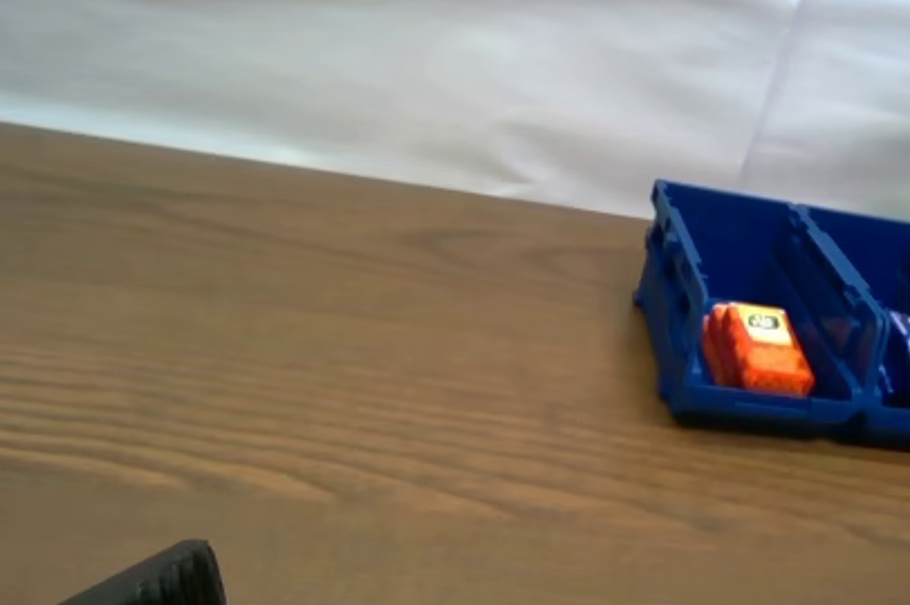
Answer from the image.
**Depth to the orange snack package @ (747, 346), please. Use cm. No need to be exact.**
Its depth is about 39 centimeters.

